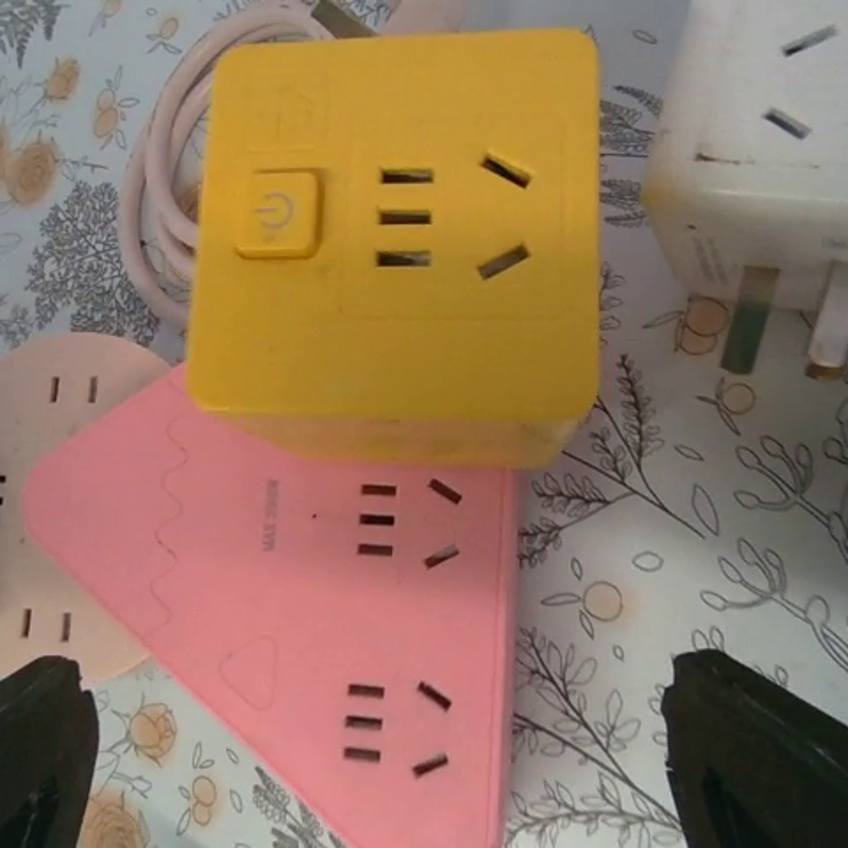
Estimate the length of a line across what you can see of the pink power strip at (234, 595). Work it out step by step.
Physical span ≈ 11.7 cm
Opposite edges: (30, 529), (510, 684)
Span in pixels = sqrt((510 - 30)^2 + (684 - 529)^2) = 504 px
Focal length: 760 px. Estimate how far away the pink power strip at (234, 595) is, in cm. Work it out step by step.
Distance from the camera = focal length * physical span / span in pixels = 760 * 11.7 / 504 = 17.6 cm
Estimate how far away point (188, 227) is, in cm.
25.5
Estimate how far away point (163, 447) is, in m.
0.176
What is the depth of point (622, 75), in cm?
19.3
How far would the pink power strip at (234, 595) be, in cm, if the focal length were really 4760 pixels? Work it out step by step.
Distance from the camera = focal length * physical span / span in pixels = 4760 * 11.7 / 504 = 110.5 cm
